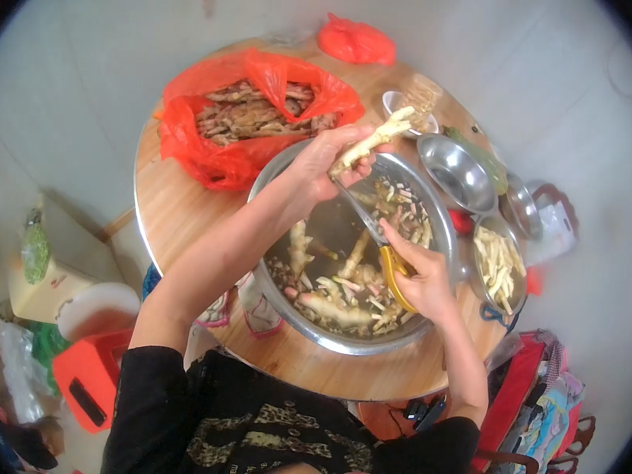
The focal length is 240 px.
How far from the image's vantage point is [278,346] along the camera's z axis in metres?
0.372

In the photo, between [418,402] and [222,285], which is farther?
[418,402]

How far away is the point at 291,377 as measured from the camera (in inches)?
14.15

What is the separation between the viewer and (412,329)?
13.52 inches

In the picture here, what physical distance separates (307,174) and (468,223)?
1.702 feet

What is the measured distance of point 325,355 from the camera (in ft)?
1.264

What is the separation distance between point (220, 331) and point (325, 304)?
18.0 centimetres

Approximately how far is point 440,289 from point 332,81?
414 millimetres

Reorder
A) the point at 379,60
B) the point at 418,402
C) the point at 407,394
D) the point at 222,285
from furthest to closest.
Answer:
the point at 379,60
the point at 418,402
the point at 407,394
the point at 222,285

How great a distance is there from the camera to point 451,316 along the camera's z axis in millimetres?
281

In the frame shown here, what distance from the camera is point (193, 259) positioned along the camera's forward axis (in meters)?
0.231

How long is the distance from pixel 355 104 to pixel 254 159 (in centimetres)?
23.6

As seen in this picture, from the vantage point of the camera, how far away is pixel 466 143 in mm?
633

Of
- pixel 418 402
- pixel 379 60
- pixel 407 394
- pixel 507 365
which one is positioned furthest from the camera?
pixel 507 365

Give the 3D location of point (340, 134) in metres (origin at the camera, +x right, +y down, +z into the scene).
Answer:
(0.029, -0.123, 0.273)

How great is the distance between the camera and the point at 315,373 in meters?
0.369

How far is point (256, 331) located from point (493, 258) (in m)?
0.541

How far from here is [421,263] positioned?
27.5cm

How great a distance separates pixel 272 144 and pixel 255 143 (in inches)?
1.21

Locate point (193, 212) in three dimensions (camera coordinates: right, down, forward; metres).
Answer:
(-0.232, -0.047, 0.419)

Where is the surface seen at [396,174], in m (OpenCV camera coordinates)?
(0.163, -0.126, 0.464)

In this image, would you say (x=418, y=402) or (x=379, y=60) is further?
(x=379, y=60)
